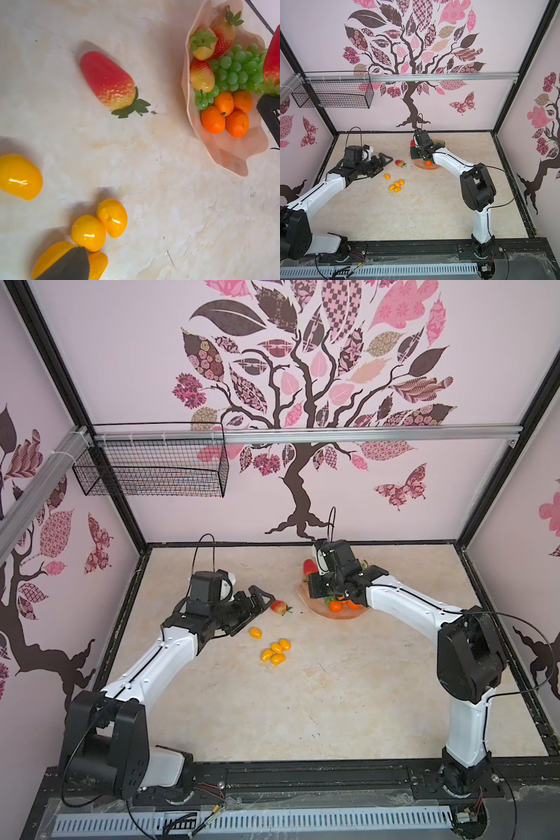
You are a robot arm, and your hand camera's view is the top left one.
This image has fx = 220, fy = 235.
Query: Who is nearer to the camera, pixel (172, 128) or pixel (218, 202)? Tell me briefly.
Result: Pixel (172, 128) is in front.
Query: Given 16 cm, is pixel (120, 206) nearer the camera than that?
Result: nope
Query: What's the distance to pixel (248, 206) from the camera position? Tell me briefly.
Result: Depth: 45.9 cm.
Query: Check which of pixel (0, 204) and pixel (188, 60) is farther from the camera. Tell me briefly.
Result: Pixel (188, 60) is further away.
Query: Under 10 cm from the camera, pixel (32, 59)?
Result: nope
